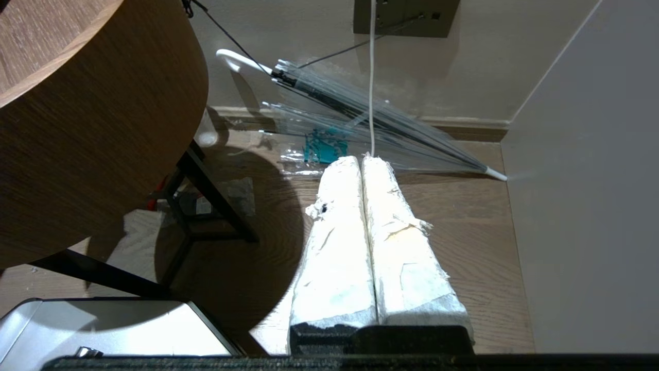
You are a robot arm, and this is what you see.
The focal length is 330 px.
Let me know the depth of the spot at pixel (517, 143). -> 74.9 cm
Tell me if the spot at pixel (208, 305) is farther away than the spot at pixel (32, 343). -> yes
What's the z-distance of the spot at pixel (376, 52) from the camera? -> 63.1 cm
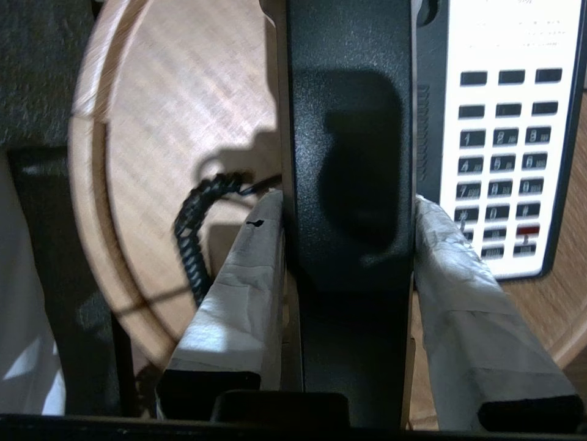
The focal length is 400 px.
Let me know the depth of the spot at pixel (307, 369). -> 13.6 cm
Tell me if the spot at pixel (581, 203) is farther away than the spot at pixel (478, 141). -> yes
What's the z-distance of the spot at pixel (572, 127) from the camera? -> 22.2 cm
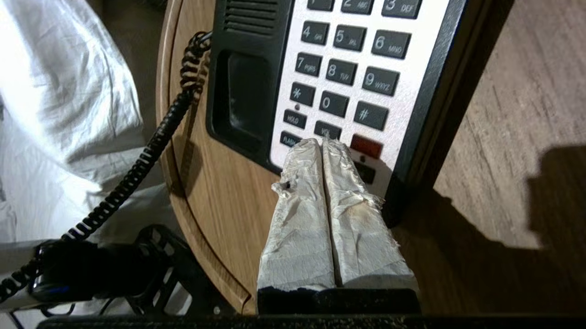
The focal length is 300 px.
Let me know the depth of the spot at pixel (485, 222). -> 13.2 cm
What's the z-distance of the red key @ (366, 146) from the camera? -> 12.9 cm
